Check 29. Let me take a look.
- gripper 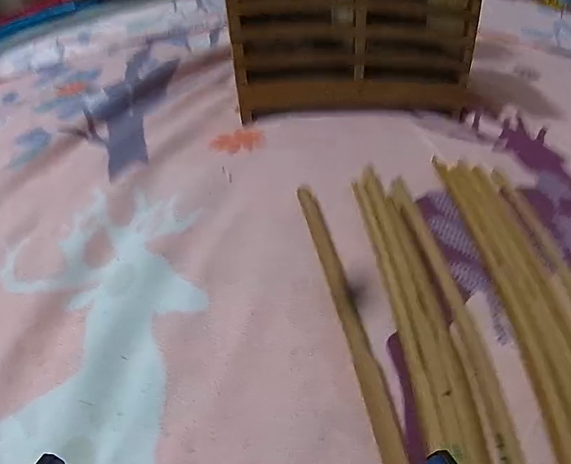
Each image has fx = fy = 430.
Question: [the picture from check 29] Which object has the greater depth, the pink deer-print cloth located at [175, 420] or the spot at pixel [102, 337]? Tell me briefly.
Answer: It would be the spot at pixel [102, 337].

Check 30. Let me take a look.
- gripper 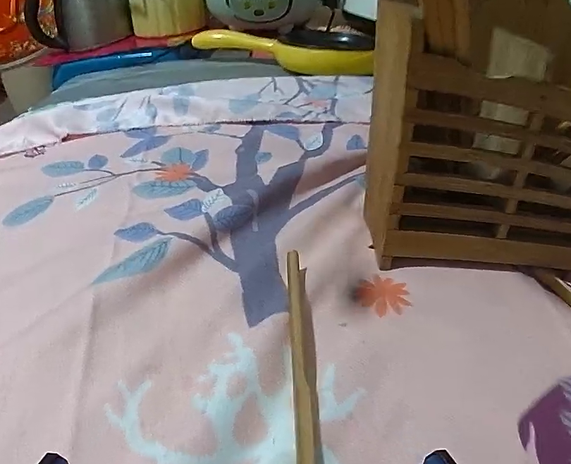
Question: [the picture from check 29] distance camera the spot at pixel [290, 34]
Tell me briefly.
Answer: The depth is 22.0 cm.

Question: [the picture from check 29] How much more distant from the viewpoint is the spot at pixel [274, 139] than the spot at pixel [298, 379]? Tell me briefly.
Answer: 10.2 cm farther.

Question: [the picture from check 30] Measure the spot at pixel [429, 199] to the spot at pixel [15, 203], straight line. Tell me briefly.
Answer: Roughly 28.7 cm in a straight line.

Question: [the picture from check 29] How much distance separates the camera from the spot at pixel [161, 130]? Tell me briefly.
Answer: I'd say 24.3 cm.

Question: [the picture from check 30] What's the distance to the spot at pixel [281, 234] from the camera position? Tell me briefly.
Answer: Roughly 24.9 cm.

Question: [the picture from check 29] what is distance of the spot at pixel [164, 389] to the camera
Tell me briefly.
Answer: The camera is 12.8 cm from the spot at pixel [164, 389].

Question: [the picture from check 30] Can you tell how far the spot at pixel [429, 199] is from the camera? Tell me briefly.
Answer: Roughly 21.7 cm.

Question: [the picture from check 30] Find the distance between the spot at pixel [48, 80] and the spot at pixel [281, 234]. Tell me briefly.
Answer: About 174.9 cm apart.

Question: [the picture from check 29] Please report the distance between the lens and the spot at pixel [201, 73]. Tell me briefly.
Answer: The camera is 30.3 cm from the spot at pixel [201, 73].

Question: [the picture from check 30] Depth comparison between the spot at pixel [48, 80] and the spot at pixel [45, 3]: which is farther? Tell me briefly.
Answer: The spot at pixel [48, 80], I'd say.

